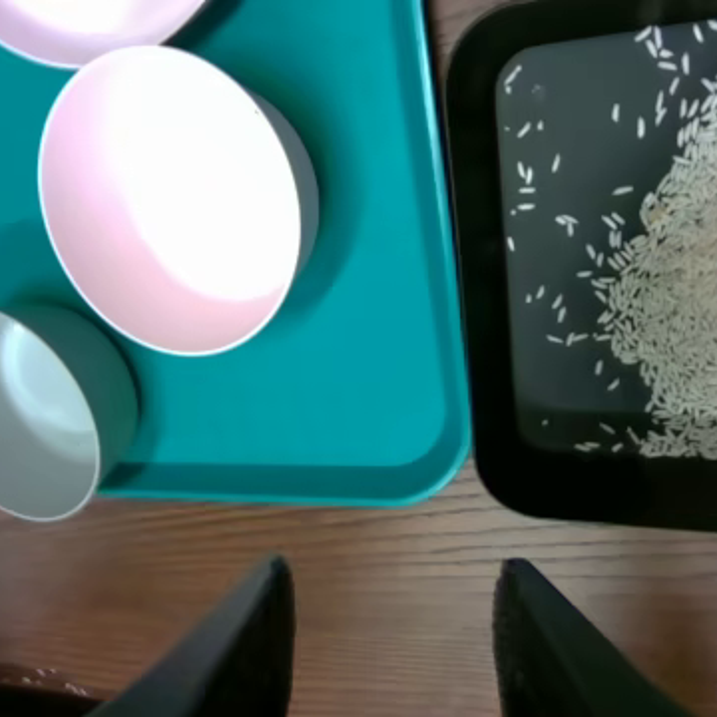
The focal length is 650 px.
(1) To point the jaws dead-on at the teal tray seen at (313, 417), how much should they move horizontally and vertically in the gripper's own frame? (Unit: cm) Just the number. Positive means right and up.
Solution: (-4.0, -9.2)
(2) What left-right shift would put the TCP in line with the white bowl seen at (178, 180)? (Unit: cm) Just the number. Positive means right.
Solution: -9.7
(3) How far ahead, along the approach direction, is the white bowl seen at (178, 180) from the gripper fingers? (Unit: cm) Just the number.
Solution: 22.5
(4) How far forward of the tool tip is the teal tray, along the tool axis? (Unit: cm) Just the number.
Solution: 21.0
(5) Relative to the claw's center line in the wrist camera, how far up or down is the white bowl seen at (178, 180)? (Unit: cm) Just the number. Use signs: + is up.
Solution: +2.2
